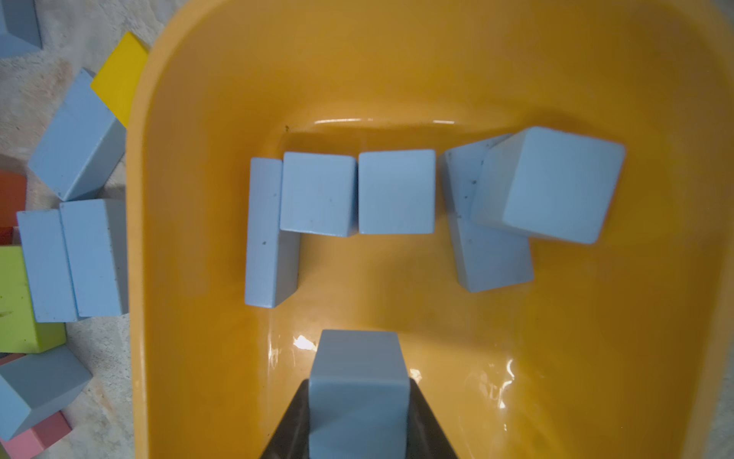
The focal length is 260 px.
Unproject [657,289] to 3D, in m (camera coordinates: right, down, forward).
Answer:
(0.087, 0.013, 0.075)

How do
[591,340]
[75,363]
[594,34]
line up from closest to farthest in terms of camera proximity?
[594,34] < [591,340] < [75,363]

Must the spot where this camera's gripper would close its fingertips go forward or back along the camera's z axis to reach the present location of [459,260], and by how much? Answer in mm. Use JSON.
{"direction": "forward", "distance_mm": 29}

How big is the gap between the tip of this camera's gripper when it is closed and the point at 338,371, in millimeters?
16

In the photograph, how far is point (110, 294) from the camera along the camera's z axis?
144mm

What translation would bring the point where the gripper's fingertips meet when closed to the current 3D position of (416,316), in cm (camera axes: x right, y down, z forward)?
(3.1, -1.4, 4.0)

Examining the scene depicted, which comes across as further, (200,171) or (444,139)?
(444,139)

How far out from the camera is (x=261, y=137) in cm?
12.2

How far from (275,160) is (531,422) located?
16.2 cm

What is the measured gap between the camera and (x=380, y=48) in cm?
8.7

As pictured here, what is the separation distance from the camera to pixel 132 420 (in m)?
0.168

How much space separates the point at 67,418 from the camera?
0.570 ft

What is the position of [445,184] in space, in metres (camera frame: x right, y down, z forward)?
(0.042, -0.025, 0.120)

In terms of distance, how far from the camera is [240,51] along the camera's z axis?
83 mm

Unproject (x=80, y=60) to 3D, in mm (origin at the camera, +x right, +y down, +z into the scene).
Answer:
(-159, -98, 148)

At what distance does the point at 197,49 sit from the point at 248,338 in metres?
0.118

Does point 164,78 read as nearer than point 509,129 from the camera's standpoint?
Yes

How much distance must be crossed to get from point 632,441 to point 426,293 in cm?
8.1

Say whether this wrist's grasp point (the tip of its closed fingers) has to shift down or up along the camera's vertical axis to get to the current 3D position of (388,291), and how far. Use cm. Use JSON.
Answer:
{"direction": "up", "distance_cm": 2.6}

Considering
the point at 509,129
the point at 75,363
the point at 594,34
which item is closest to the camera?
the point at 594,34

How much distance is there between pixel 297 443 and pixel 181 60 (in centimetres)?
10.4

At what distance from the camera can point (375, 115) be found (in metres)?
0.126

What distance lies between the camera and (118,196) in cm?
15.4

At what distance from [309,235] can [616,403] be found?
0.133 metres

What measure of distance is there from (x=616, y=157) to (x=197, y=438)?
17.9 cm

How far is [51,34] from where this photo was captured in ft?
0.487

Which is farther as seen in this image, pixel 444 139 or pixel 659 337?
pixel 444 139
